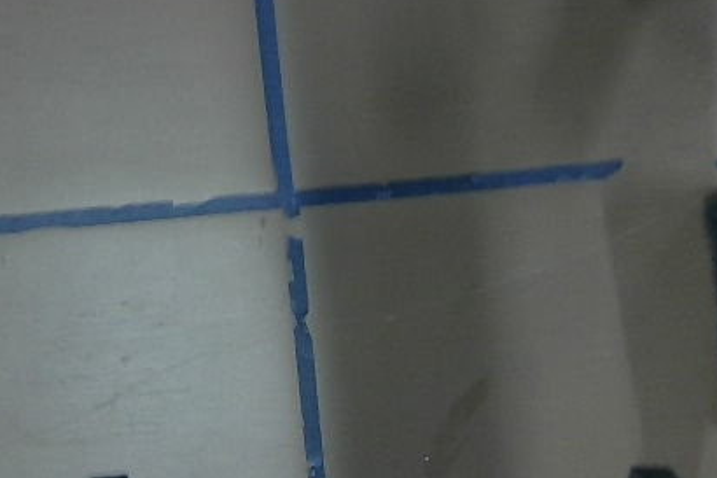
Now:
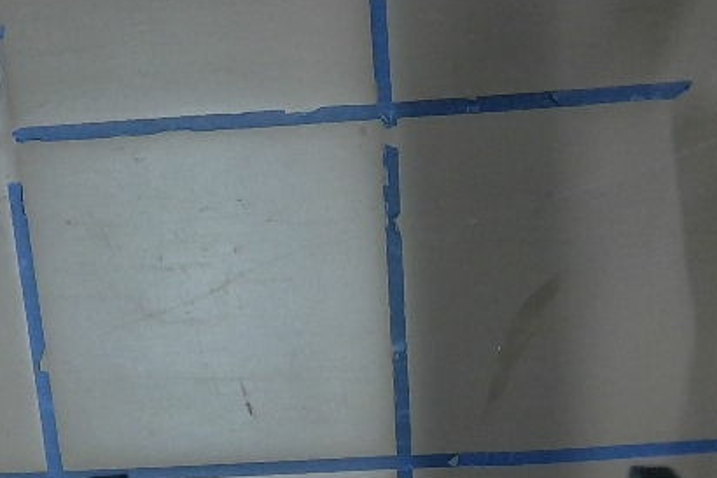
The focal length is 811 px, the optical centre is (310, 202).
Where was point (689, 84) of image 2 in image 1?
[621, 163]
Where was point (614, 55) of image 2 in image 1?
[537, 132]
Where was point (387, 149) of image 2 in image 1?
[291, 242]
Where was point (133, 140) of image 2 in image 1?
[1, 240]
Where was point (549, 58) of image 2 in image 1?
[467, 138]
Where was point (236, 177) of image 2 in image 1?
[121, 278]
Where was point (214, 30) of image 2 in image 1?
[89, 115]
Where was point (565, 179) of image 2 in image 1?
[490, 270]
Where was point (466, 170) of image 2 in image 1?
[380, 263]
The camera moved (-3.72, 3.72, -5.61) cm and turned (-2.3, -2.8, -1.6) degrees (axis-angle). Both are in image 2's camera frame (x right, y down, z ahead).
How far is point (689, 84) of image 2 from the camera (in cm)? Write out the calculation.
Same point in image 1: (621, 163)
Lens distortion: small
Corrected for the turn = (621, 163) rotated by (2.3, 2.8, 1.6) degrees = (670, 139)
Parallax in y = 139 - 84 = 55 px
Pixels from centre = 139 - 202 = -63 px
Depth = (focal length × move down - pixels from centre × move ahead) / parallax = (811 × 3.72 - (-63) × (-5.61)) / 55 = (3016.92 - 353.43) / 55 = 2663.49 / 55 = 48.4 cm
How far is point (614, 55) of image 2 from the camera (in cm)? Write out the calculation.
Same point in image 1: (537, 132)
Lens distortion: small
Corrected for the turn = (537, 132) rotated by (2.3, 2.8, 1.6) degrees = (584, 105)
Parallax in y = 105 - 55 = 50 px
Pixels from centre = 105 - 202 = -97 px
Depth = (focal length × move down - pixels from centre × move ahead) / parallax = (811 × 3.72 - (-97) × (-5.61)) / 50 = (3016.92 - 544.17) / 50 = 2472.75 / 50 = 49.5 cm
